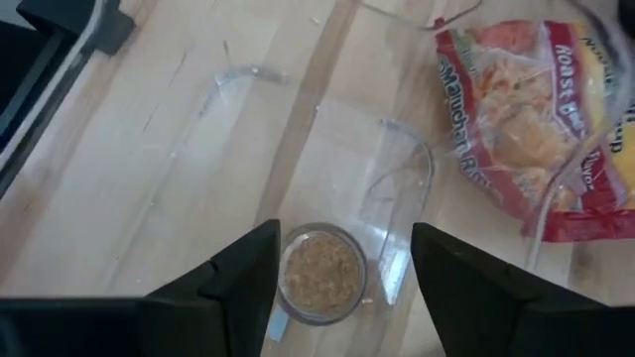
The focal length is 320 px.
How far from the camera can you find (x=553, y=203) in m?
0.160

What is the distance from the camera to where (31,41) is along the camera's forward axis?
0.188 meters

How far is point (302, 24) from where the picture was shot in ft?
0.678

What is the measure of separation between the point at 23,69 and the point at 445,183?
0.256 metres

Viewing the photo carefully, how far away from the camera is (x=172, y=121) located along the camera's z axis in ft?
0.611

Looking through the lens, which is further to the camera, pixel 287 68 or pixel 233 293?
pixel 287 68

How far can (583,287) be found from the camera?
190 mm

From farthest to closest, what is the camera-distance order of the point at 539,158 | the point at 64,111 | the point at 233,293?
the point at 64,111 > the point at 539,158 > the point at 233,293

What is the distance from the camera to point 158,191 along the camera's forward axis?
178 millimetres

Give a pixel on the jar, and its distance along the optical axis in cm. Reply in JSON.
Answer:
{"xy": [320, 273], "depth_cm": 17.7}

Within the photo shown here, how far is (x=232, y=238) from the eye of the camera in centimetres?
17.7

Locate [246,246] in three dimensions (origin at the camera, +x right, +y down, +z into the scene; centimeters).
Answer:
(-1.8, 1.7, 8.3)

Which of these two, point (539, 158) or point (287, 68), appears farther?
point (287, 68)

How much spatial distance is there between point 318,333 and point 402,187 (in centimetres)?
9.4

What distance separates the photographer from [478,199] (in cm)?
19.5

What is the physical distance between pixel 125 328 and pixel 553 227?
19.2 centimetres

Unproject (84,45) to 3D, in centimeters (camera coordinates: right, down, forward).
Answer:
(-13.7, -7.9, 18.8)

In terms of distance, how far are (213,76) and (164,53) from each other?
0.034 m
